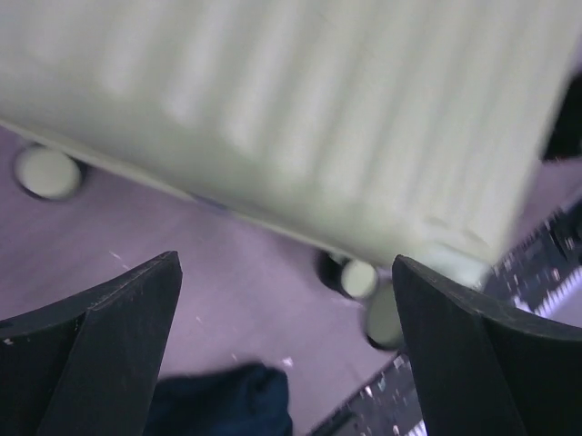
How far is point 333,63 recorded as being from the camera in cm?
18.6

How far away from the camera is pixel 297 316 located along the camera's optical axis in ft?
1.494

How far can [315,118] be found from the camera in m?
0.183

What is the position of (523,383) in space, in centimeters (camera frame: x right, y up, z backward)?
(4.4, -3.1, -6.6)

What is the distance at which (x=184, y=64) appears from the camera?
162mm

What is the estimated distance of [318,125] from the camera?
0.185m

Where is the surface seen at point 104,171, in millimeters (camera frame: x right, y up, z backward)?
(-204, 53, -385)

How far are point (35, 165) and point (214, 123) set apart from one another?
305mm

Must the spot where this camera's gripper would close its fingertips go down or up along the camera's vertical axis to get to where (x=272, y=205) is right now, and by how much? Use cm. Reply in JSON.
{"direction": "up", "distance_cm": 2.4}

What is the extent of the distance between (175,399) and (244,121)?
0.361 metres

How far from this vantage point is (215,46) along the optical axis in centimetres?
16.8

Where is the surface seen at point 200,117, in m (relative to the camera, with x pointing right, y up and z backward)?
(-0.042, 0.047, -0.165)

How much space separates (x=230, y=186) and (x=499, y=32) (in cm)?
19.4

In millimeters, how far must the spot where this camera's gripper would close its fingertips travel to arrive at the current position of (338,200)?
58

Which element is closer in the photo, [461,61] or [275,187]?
[275,187]

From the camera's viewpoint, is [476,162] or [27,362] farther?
[476,162]

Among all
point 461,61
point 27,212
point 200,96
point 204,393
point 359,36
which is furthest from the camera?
point 204,393

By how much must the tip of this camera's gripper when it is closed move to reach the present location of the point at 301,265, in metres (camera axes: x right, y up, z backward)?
(0.016, -0.042, -0.303)

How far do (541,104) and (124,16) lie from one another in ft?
0.840

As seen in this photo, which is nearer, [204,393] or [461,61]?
[461,61]

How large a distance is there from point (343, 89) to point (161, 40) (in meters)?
0.092

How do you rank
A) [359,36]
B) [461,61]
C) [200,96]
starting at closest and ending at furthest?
1. [200,96]
2. [359,36]
3. [461,61]

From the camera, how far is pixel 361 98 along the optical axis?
0.630 ft

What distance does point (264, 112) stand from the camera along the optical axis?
17.4cm

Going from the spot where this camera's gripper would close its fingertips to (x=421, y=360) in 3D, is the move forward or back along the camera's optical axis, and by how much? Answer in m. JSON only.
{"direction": "back", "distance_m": 0.033}

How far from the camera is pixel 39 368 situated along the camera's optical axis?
65 mm

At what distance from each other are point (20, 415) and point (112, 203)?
1.184 feet
